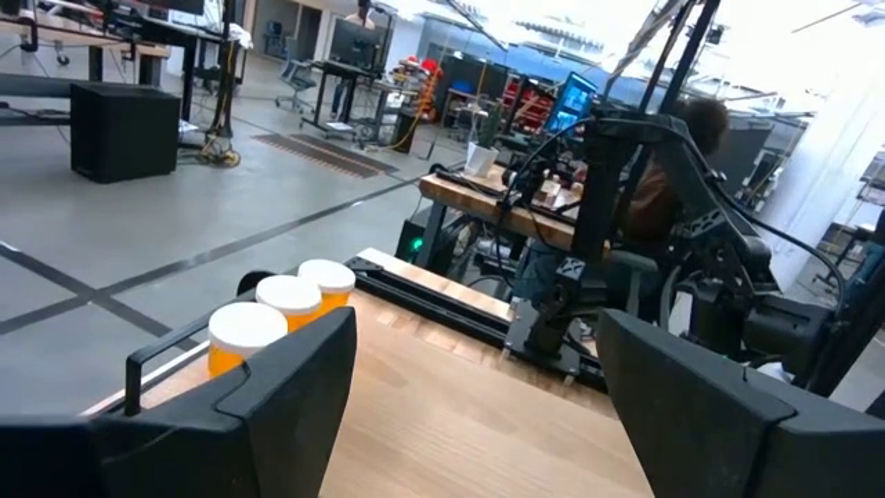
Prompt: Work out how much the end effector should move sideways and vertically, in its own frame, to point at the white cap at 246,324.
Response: 131 mm to the left / 78 mm down

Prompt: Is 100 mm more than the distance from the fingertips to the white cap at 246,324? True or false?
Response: false

